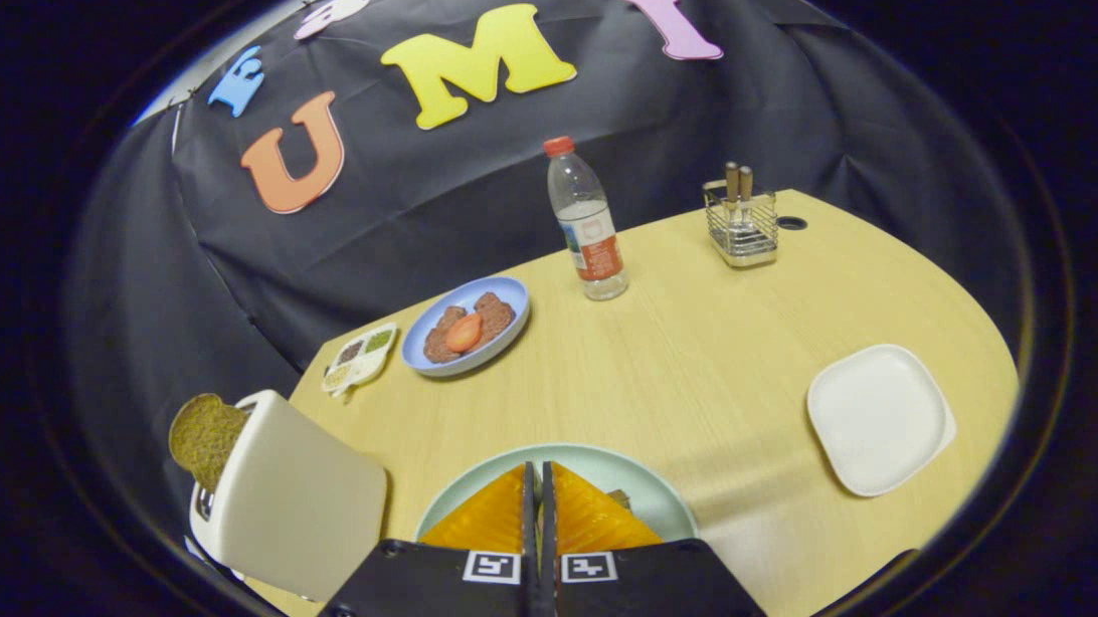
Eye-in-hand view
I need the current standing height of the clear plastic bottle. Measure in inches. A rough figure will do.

9in

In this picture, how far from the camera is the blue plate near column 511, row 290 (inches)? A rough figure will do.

19in

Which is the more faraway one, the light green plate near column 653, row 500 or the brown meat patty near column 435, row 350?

the brown meat patty

